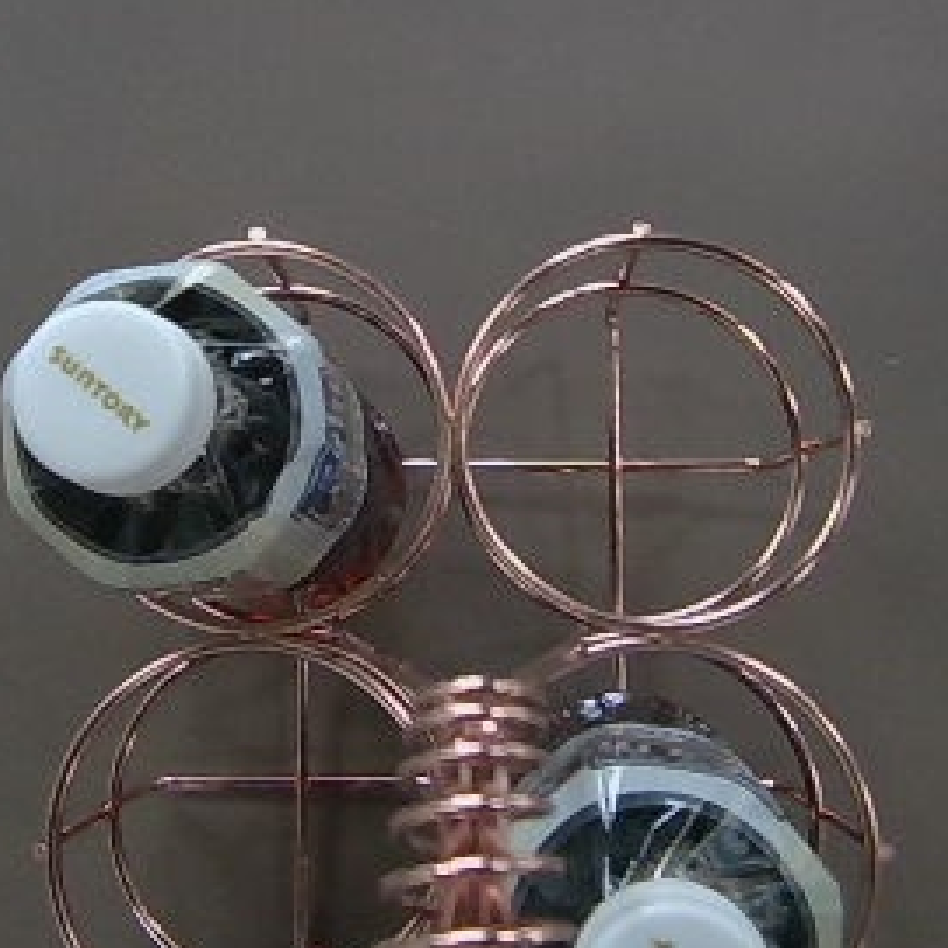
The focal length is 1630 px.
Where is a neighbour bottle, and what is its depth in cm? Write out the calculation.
Pixel: (187, 435)
Opposite edges: (85, 568), (312, 341)
Apparent size = √((312 - 85)² + (568 - 341)²) = 321 px
Real size ≈ 5.8 cm
Distance from the camera = focal length × real size / apparent size = 1630 × 5.8 / 321 = 29.5 cm
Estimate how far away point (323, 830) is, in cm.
45.3
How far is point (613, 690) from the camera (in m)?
0.454
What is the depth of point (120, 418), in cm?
27.5
